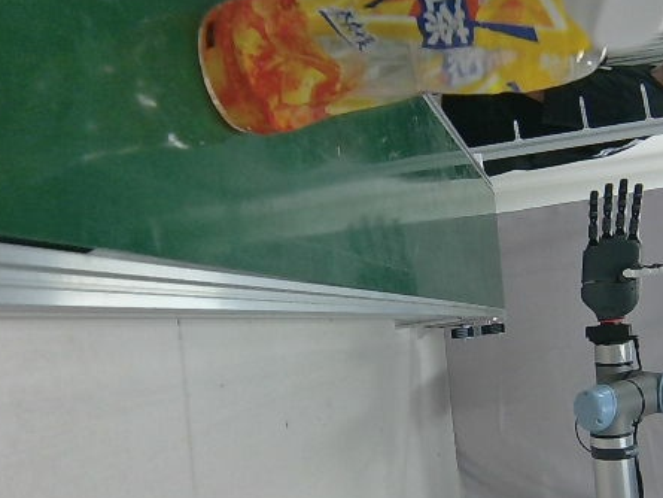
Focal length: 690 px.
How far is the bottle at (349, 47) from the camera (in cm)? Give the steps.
Real size: about 16.8 cm
Edges: (201, 72), (567, 12)
Size in the image = sqrt((567 - 201)^2 + (72 - 12)^2) = 371 px
Distance = focal length * real size / size in the image = 690 * 16.8 / 371 = 31.2 cm
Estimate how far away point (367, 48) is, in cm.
31.1
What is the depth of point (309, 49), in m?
0.31
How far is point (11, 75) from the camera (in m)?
0.21
